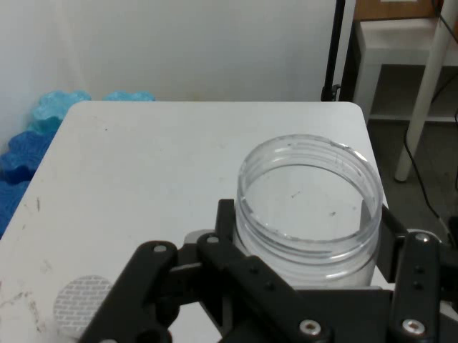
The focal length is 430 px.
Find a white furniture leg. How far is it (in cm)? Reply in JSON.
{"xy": [369, 71], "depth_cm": 125.5}
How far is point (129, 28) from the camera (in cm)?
121.4
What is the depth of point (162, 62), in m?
1.28
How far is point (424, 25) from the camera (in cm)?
128.4
